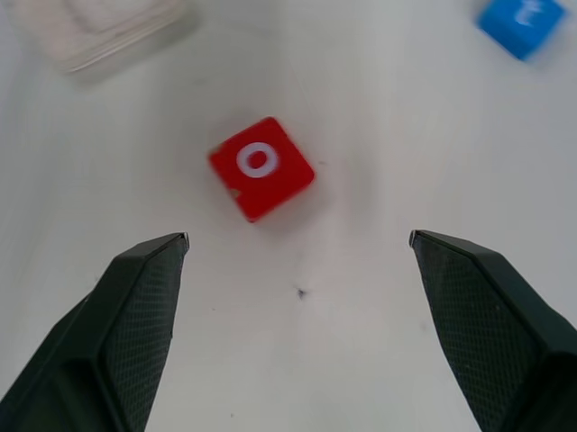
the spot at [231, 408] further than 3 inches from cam Yes
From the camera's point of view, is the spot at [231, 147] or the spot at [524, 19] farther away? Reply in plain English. Between the spot at [524, 19] and the spot at [231, 147], the more distant from the lens is the spot at [524, 19].
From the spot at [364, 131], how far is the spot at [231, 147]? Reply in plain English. Between the spot at [364, 131] and the spot at [231, 147], the distance is 2.8 inches.
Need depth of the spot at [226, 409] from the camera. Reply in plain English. The spot at [226, 409] sits 6.2 inches from the camera.
